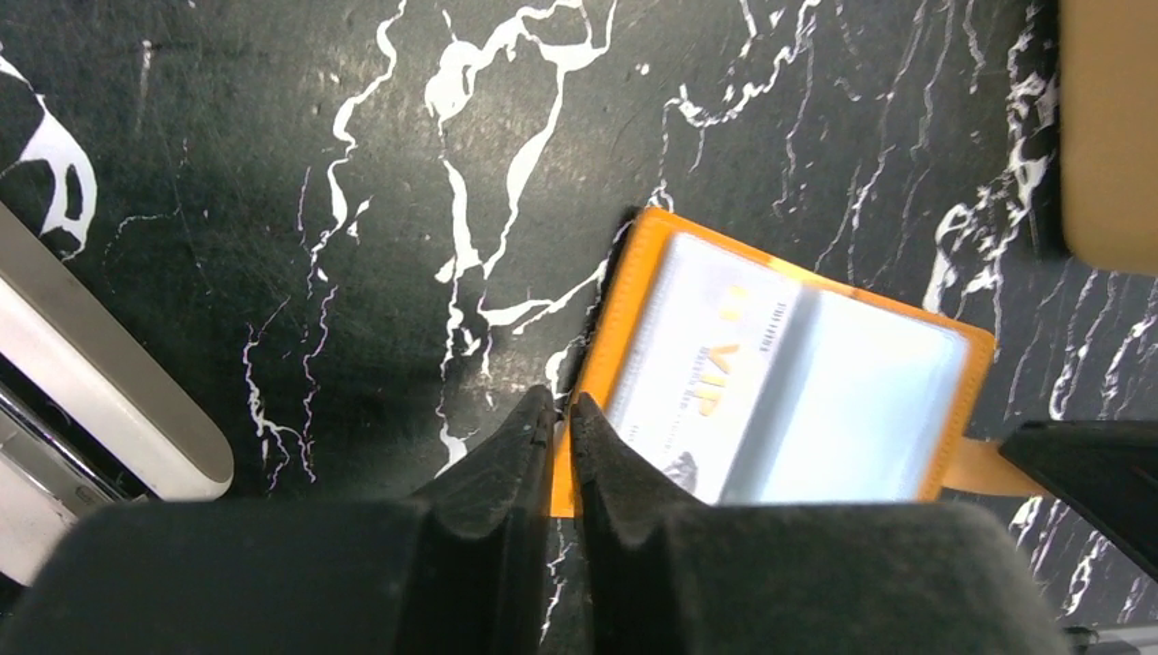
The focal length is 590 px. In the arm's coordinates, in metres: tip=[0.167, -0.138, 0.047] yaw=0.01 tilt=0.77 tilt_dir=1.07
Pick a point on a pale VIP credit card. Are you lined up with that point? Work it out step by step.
Pale VIP credit card: at (721, 300)
Where the gripper would land if lowered vertically: (513, 369)
Error right in the image ≈ 0.067 m
Error up in the image ≈ 0.018 m
Image right, in the arm's axes = (cos(yaw), sin(yaw)) = (cos(0.01), sin(0.01)) = (1.000, 0.010)
Image up, in the arm's axes = (-sin(yaw), cos(yaw)) = (-0.010, 1.000)
Move = error right · image right + error up · image up = 0.067 · (1.000, 0.010) + 0.018 · (-0.010, 1.000) = (0.067, 0.019) m
New position = tip + move = (0.167, -0.138) + (0.067, 0.019) = (0.234, -0.119) m
Length of the move = √(0.067² + 0.019²) = 0.070 m
Lined up (within 0.02 m)? 0.070 ≥ 0.02, so no
